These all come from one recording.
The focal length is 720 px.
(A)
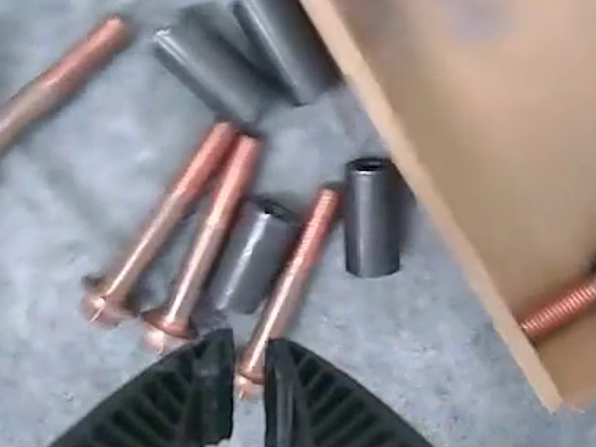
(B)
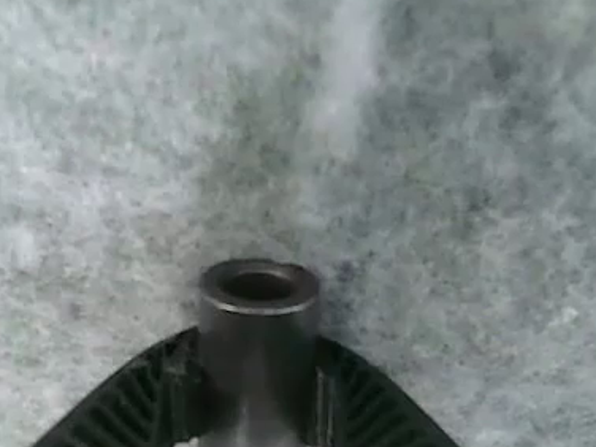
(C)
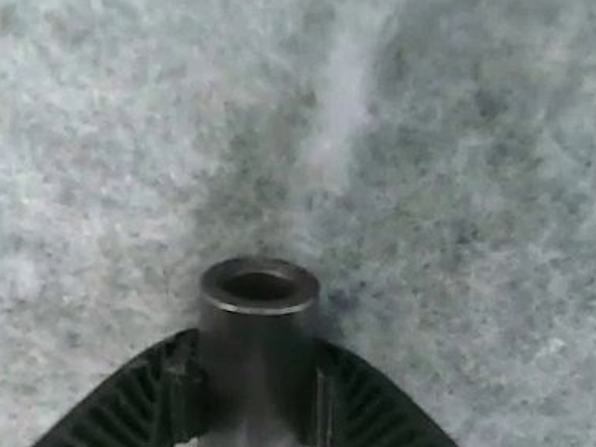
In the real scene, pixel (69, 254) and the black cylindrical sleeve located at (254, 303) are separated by 36mm, point to point.
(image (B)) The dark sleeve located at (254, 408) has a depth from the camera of 111mm.
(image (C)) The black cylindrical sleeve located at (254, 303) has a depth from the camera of 106mm.
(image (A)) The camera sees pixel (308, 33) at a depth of 215mm.
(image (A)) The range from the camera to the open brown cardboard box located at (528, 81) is 231mm.
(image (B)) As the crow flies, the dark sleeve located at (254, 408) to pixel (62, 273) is 41mm.
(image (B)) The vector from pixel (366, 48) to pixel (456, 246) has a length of 36mm.
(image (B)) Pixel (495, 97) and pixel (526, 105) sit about 5mm from each other.
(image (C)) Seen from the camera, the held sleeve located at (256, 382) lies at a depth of 108mm.
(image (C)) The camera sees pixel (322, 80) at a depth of 110mm.
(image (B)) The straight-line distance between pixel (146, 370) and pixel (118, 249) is 21mm.
